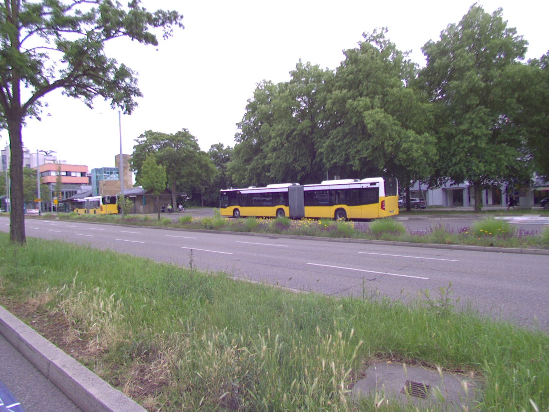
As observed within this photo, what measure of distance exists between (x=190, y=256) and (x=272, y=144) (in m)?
22.8

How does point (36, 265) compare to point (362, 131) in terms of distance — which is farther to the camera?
point (362, 131)

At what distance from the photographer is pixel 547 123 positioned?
27723mm

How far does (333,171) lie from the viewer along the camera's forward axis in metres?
32.5

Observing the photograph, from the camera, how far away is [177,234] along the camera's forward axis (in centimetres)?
2103

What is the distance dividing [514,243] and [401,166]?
18330 mm

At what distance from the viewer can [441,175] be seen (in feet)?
94.9

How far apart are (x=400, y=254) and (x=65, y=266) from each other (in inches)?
369

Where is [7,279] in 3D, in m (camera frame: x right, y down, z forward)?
(-4.95, 1.33, 6.09)

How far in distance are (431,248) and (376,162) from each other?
14314 millimetres

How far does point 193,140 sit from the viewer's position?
50.9 meters

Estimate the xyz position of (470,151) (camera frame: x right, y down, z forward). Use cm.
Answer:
(1438, -390, 2597)

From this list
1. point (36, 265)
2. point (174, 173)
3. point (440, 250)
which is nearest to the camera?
point (36, 265)

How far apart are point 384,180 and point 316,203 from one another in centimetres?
737

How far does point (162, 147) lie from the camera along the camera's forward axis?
51.6 m

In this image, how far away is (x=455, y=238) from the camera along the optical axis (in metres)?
12.8

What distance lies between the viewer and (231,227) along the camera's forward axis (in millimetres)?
21039

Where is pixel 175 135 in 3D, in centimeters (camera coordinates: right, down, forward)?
(-1451, -1011, 4950)

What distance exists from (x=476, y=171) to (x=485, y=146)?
72.3 inches

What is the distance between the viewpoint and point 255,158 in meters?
37.5

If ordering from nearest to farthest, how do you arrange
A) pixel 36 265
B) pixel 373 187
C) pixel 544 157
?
pixel 36 265 → pixel 373 187 → pixel 544 157

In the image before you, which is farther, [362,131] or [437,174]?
[437,174]

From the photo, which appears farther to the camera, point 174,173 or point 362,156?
point 174,173
